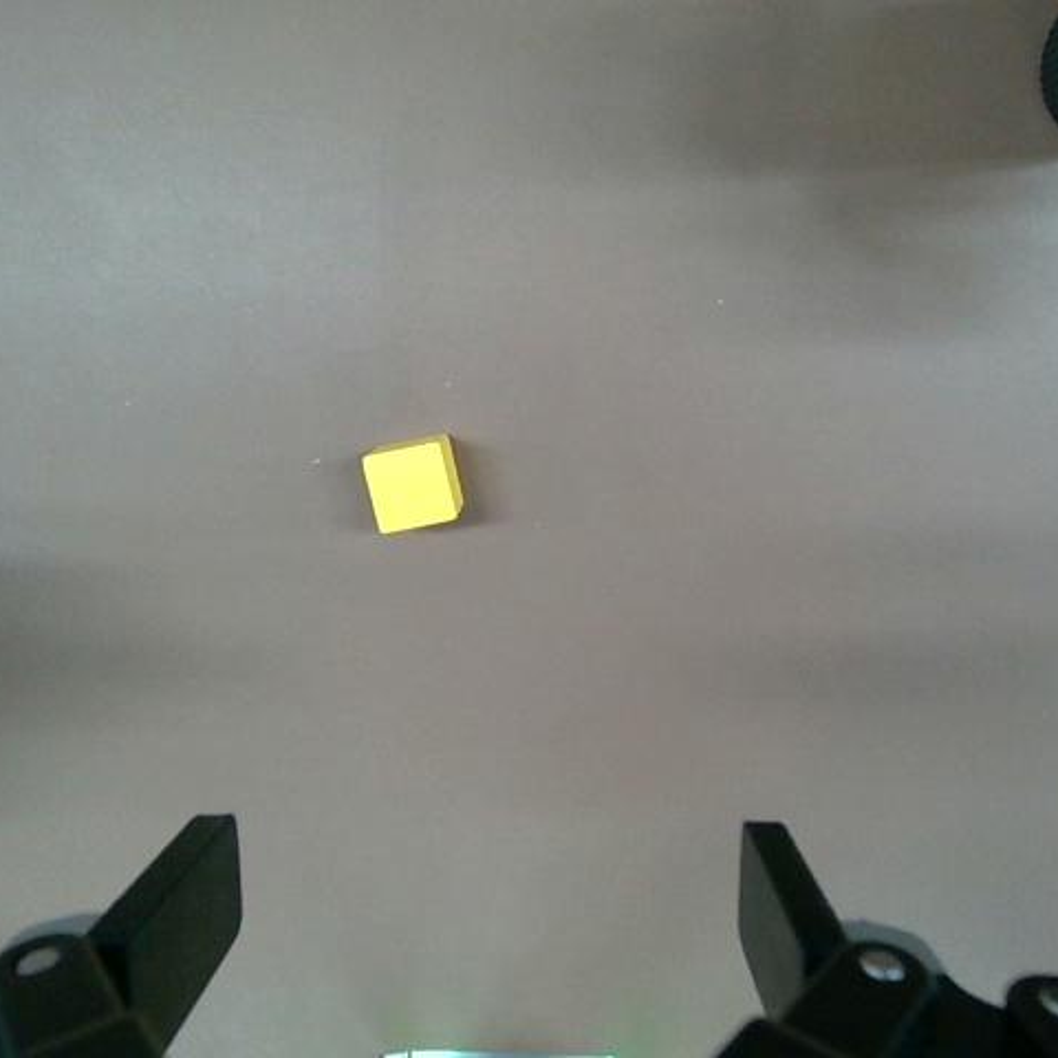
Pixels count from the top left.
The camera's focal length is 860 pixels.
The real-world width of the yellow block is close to 5.4 cm.
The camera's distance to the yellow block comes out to 52.7 cm.
